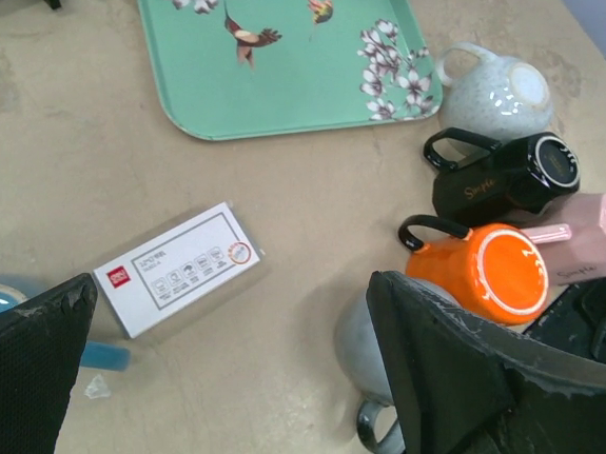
Relative to the gripper, the green tray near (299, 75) is on the right.
In the gripper's forward direction, the gap from the tips to the green tray measures 13 inches.
